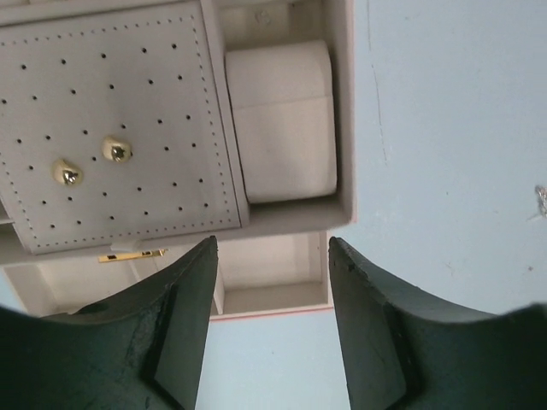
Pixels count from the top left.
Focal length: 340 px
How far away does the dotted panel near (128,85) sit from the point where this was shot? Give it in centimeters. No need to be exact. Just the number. 14
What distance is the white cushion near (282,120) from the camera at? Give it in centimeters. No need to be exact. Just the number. 14
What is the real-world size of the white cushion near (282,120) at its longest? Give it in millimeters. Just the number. 68
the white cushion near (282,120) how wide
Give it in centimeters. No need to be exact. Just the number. 4
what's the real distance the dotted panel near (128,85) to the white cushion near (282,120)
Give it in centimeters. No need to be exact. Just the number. 7
